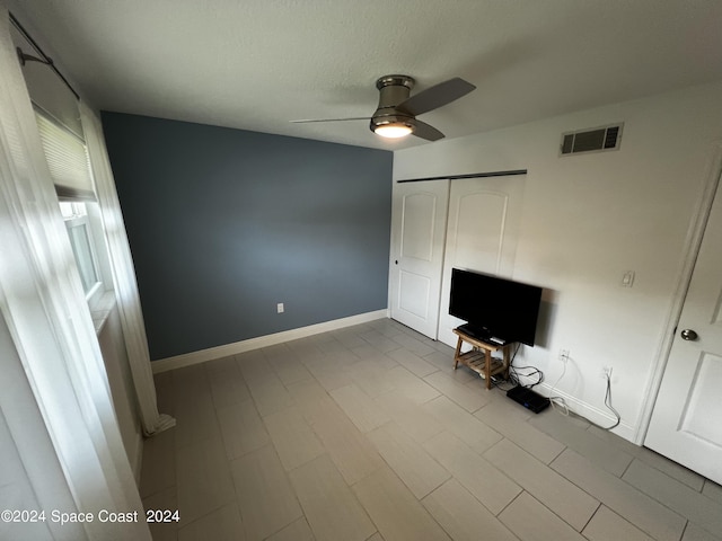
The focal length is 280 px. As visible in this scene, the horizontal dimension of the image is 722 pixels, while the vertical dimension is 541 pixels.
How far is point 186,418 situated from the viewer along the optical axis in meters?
2.19

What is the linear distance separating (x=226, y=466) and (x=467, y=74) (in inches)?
109

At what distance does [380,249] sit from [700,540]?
11.2ft

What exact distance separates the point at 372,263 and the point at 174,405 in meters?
2.70

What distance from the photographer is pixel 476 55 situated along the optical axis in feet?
4.36

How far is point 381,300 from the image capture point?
4.20 meters

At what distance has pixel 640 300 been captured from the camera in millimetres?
1918

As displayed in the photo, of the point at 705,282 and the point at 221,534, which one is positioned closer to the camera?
the point at 221,534

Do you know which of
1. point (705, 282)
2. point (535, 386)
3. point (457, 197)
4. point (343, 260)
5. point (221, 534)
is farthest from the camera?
point (343, 260)

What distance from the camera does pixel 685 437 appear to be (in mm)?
1811

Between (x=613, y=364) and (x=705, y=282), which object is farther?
(x=613, y=364)

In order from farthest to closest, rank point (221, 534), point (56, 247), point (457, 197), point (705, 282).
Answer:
point (457, 197) → point (705, 282) → point (221, 534) → point (56, 247)

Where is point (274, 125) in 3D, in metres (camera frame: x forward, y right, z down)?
(2.62, -0.81, -1.37)

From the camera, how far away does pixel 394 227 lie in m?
3.95

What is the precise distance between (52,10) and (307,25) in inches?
37.5

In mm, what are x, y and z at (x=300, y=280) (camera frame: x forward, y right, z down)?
(3414, -744, 118)

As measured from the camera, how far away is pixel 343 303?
12.5 ft

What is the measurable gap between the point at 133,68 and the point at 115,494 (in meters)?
2.03

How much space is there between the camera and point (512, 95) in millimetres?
1793

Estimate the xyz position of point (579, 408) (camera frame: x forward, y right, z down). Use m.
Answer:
(2.28, 1.80, 1.14)

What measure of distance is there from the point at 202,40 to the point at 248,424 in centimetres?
241

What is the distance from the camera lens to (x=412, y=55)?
1344 millimetres

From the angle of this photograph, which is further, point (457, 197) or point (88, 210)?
point (457, 197)
